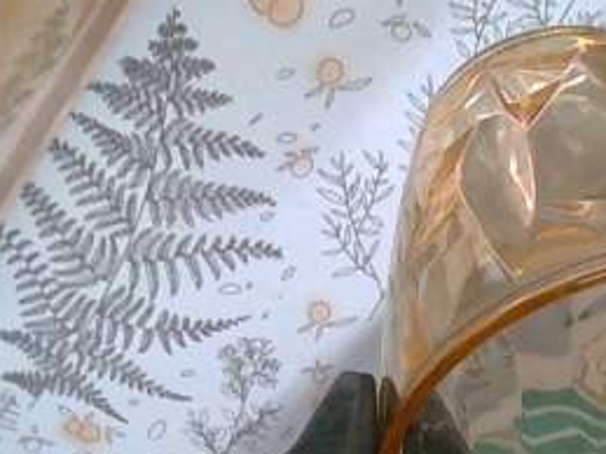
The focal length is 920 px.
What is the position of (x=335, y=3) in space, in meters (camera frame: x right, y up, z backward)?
(0.011, 0.070, -0.294)

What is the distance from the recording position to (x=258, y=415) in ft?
1.17

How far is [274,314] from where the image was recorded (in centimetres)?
34.0

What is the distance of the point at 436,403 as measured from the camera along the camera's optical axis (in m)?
0.12

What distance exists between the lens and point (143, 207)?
0.33 meters

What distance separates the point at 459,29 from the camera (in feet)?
0.97

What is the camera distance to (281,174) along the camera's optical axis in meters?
0.32

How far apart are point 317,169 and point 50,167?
9.1cm

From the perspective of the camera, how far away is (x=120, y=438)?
1.200 ft

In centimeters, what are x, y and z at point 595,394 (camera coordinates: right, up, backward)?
(5.2, -2.9, -15.6)

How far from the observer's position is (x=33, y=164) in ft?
1.05

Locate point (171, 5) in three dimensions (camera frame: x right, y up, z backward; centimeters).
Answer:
(-4.1, 6.9, -29.8)

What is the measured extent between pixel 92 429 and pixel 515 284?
28.3 cm

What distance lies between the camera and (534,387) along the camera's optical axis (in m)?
0.16

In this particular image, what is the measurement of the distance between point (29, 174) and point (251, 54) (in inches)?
3.42
